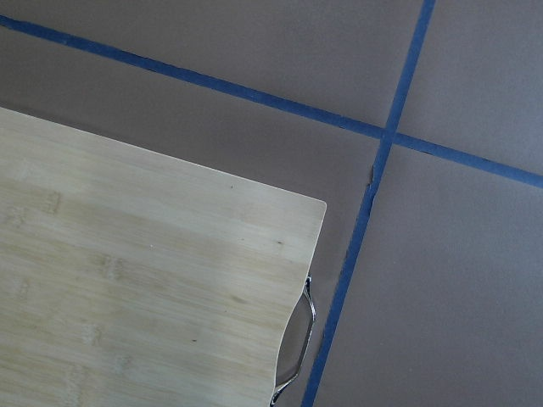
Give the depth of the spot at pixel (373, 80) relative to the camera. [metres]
0.349 metres, roughly.
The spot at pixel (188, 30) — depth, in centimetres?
34.2 centimetres from the camera.
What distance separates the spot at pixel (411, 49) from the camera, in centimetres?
Its depth is about 35.0 centimetres.
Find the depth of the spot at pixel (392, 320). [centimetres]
Depth: 35.4 centimetres.
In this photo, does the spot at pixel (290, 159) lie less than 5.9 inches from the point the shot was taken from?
no
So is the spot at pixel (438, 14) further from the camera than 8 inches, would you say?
yes
